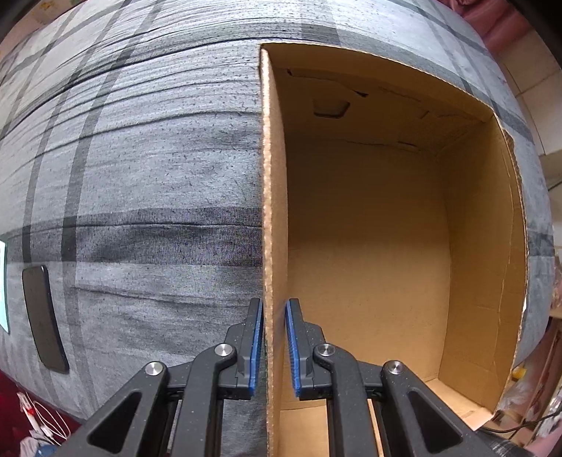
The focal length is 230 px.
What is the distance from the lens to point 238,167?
0.683 ft

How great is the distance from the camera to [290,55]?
113 millimetres

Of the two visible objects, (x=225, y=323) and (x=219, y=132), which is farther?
(x=219, y=132)

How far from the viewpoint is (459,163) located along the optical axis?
0.610 ft

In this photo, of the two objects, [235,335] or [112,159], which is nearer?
[235,335]

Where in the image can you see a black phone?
(44,317)

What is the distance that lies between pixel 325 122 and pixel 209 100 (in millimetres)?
129

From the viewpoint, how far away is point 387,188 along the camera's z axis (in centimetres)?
21.3

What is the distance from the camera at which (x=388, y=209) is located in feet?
0.69

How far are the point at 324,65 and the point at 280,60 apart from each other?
29 millimetres

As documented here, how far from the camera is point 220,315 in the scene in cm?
18.6

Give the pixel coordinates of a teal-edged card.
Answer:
(1, 288)

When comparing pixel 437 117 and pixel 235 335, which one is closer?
pixel 235 335

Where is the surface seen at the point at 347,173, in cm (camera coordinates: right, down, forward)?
(6.5, -5.3, 21.0)

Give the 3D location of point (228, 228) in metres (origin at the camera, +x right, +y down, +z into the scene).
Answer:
(-0.046, 0.000, 0.198)

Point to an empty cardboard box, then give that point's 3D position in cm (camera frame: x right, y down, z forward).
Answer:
[274, 199], at (-0.3, -1.2, 9.7)

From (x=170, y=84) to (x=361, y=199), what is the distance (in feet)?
0.85

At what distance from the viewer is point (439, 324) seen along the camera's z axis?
0.20 m

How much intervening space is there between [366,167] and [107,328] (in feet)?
1.05

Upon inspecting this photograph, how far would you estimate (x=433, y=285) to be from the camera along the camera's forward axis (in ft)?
0.68
